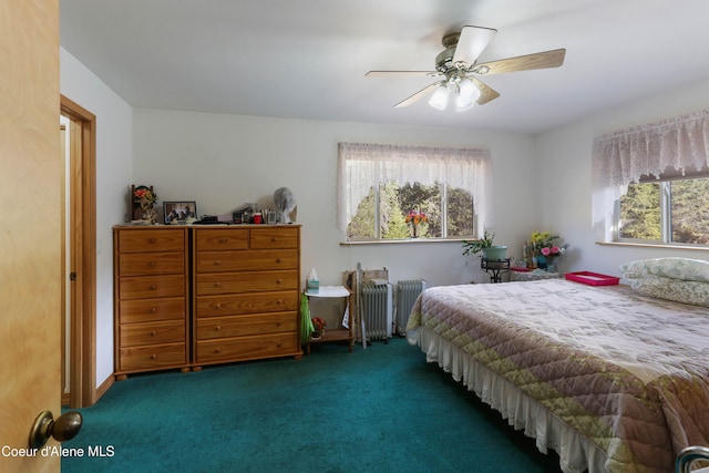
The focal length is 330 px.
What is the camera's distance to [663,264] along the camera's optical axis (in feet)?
8.23

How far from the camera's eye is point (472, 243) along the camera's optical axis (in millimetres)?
3945

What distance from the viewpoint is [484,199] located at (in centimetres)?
407

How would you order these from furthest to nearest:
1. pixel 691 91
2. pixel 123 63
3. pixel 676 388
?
pixel 691 91 > pixel 123 63 > pixel 676 388

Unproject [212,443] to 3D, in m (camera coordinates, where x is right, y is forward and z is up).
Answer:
(-0.85, 1.96, -1.23)

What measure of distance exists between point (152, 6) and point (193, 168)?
69.8 inches

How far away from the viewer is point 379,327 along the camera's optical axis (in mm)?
3588

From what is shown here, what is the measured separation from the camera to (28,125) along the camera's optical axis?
583 mm

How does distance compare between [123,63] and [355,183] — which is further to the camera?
[355,183]

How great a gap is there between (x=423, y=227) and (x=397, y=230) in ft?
1.15

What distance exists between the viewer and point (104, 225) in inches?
103

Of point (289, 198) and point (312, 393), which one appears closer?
point (312, 393)

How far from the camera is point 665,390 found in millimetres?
1279

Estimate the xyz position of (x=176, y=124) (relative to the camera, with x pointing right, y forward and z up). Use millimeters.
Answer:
(-1756, 3244, 1105)

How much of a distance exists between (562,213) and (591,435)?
3134mm

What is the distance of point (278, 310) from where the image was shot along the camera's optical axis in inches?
121

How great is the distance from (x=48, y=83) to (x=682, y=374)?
2.24 metres

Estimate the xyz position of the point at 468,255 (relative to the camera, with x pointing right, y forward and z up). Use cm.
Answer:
(141, 408, -23)

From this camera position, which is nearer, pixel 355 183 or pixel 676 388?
pixel 676 388

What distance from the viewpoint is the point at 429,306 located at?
2.86 metres

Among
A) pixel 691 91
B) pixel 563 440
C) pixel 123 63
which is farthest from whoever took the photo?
pixel 691 91

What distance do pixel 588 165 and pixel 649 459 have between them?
322cm

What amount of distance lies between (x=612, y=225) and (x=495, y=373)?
248 cm
